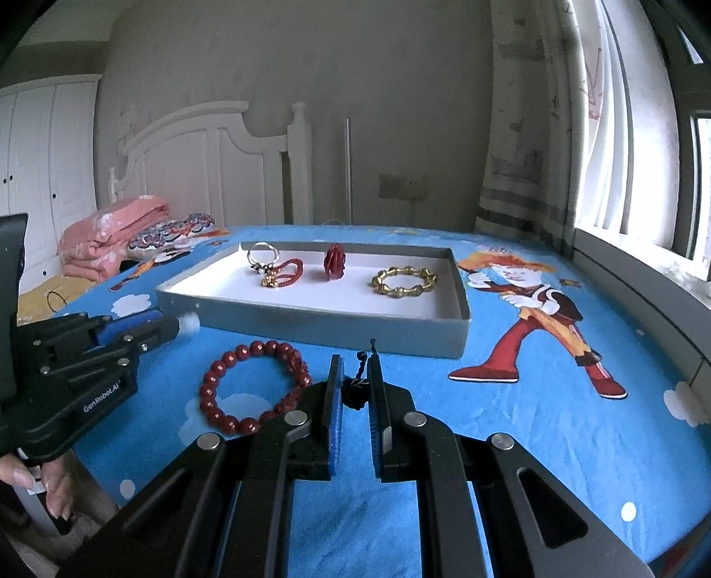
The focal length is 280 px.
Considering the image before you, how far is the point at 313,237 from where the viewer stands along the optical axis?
20.24 inches

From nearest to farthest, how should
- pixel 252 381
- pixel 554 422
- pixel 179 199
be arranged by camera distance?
pixel 554 422 → pixel 252 381 → pixel 179 199

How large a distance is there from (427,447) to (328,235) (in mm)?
492

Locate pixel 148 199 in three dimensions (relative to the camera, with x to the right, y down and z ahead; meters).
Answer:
(-1.037, -0.457, 1.078)

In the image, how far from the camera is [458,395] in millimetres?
158

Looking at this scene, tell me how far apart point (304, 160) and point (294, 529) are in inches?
42.78

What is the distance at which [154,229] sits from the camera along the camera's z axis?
83.7 centimetres

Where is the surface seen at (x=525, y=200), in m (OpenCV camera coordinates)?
(0.437, -0.230, 0.602)

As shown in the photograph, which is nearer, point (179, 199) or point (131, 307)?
point (131, 307)

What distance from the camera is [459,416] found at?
0.143 meters

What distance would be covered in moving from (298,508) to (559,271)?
448mm

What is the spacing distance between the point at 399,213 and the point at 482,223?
14.53 inches

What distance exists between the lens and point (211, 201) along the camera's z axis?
1.149m

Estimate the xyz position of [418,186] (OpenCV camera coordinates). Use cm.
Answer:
(22.7, -37.5, 96.1)

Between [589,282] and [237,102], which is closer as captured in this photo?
[589,282]

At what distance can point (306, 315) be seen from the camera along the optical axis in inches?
7.83

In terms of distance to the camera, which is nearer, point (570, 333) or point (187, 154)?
point (570, 333)

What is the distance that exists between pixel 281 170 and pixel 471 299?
3.222 feet

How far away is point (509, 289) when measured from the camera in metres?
0.300

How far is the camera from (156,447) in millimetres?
113

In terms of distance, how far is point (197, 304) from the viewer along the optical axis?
0.223 metres

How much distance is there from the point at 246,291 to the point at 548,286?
373 mm

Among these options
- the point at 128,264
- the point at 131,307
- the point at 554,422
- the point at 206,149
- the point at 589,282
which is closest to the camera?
the point at 554,422
